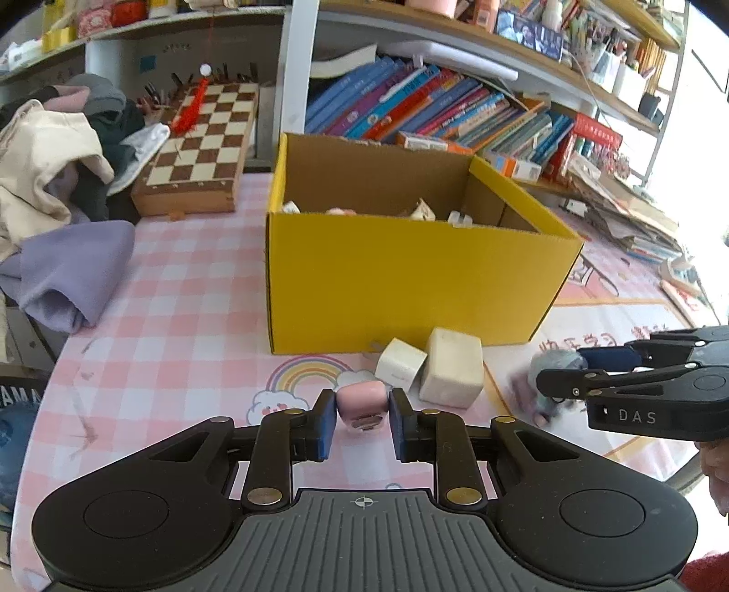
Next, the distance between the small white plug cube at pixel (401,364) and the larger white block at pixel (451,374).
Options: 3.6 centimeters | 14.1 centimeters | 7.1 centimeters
3.6 centimeters
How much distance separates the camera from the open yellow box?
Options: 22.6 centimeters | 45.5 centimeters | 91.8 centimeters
22.6 centimeters
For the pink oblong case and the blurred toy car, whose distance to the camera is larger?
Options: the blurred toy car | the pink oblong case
the blurred toy car
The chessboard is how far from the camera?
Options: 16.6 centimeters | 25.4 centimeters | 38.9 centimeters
38.9 centimeters
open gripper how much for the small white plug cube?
2.9 centimeters
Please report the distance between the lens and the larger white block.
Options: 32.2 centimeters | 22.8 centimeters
22.8 centimeters
